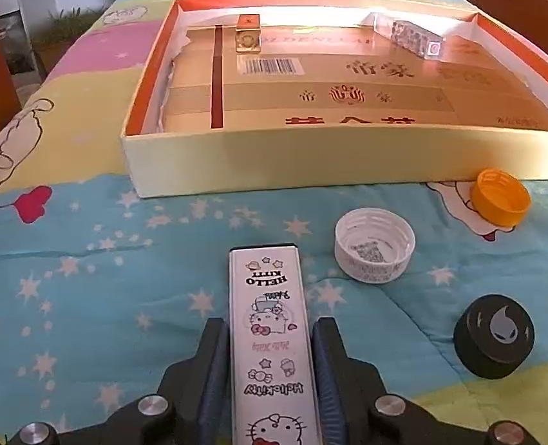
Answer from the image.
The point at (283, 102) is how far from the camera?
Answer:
About 22 cm from the camera.
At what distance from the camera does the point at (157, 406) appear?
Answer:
Looks like 7 cm.
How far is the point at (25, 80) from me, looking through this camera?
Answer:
159 cm, roughly.
